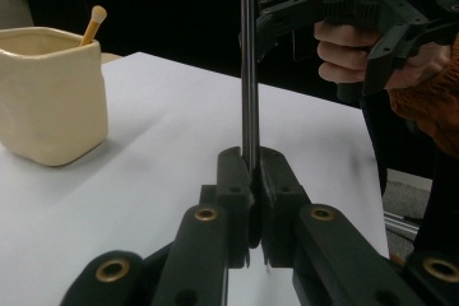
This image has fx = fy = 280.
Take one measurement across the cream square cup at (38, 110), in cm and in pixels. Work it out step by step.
Actual span ≈ 13.5 cm
Edge pixels: (29, 27), (44, 163)
Span in pixels = √((44 - 29)² + (163 - 27)²) = 137 px
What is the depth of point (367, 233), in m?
0.258
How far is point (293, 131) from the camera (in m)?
0.404
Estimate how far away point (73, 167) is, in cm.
27.6
